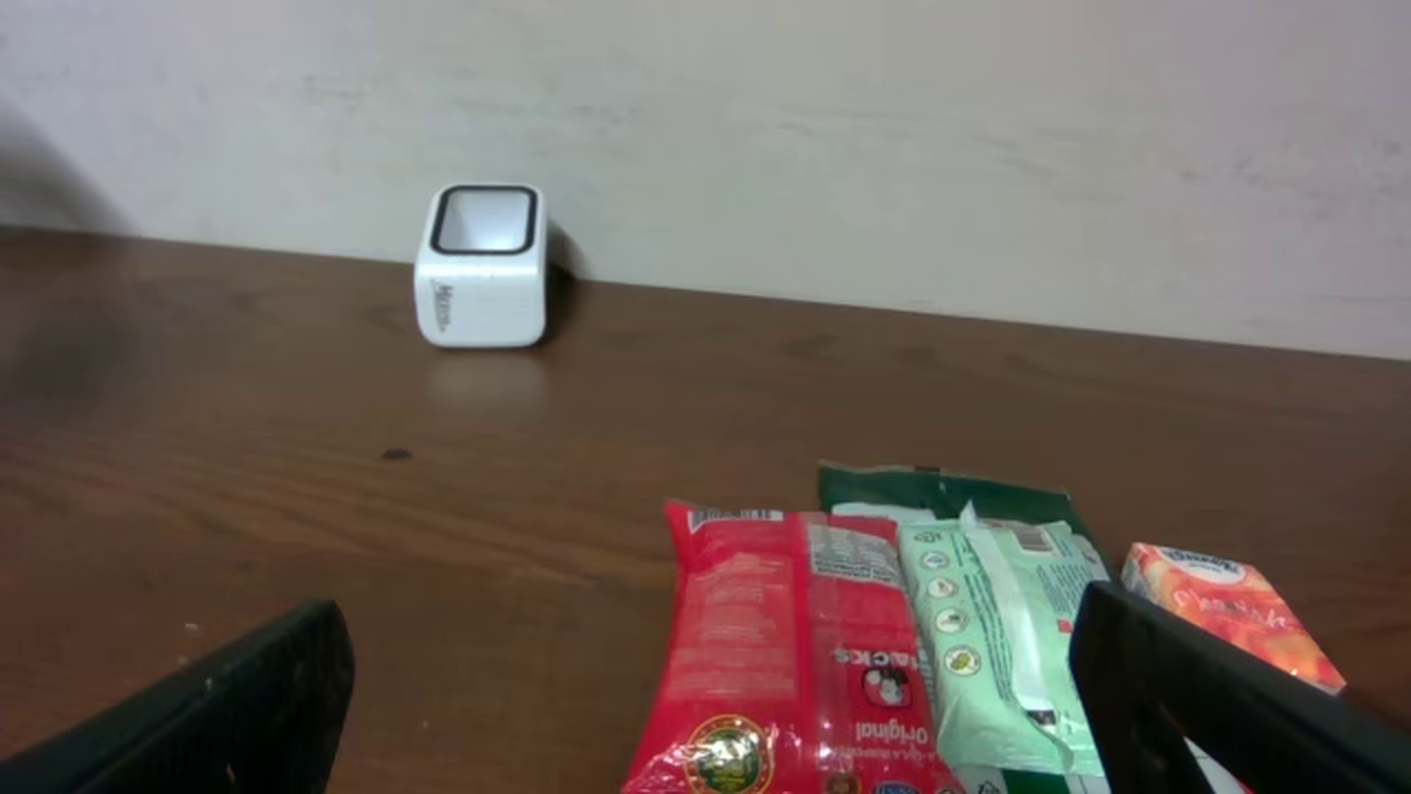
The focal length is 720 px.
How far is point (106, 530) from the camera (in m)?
0.34
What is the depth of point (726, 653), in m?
0.26
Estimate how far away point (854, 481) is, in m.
0.39
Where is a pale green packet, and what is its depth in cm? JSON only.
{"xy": [1002, 574], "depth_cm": 29.3}
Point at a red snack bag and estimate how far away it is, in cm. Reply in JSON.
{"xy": [790, 715], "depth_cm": 23.4}
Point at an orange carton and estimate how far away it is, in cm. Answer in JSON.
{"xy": [1207, 587], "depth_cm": 29.2}
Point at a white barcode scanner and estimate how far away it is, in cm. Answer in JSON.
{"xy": [481, 263], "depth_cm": 48.2}
